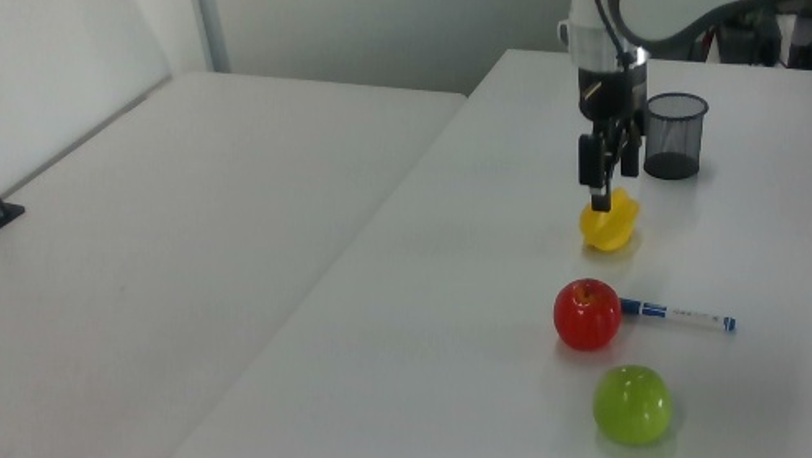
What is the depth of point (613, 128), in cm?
111.0
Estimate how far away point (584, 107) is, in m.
1.109
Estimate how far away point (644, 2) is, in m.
0.902
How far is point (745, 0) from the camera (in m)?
0.880
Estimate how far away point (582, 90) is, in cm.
110.0
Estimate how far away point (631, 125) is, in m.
1.135
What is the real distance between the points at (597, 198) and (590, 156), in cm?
6.3
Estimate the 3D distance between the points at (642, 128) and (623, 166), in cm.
5.1
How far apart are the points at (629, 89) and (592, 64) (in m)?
0.051
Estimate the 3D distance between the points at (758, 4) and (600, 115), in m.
0.248
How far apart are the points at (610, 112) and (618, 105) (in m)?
0.011
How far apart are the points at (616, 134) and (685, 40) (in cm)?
20.5
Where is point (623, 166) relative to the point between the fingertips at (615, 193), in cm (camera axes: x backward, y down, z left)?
-2.1, -3.6, -1.3
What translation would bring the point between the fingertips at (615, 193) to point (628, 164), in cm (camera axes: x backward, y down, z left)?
-1.7, -3.8, -1.9
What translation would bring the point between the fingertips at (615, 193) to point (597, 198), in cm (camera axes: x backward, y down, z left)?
5.0, 1.2, 2.9
